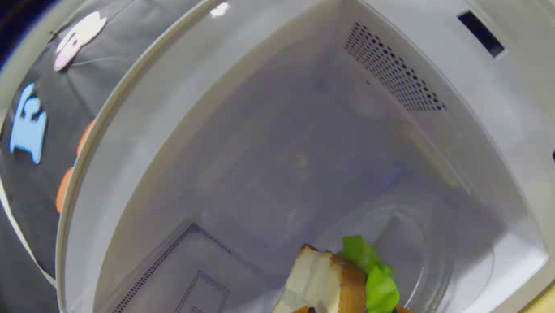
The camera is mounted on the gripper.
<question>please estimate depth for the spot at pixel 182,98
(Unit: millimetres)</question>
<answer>114</answer>
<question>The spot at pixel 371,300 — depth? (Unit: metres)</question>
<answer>0.101</answer>
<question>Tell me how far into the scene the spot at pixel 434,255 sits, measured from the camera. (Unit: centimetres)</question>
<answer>15.5</answer>
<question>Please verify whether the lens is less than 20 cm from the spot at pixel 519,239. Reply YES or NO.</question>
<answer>YES</answer>
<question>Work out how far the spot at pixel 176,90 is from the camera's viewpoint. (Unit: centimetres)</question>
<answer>11.1</answer>
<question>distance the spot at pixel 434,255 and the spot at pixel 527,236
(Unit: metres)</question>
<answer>0.080</answer>
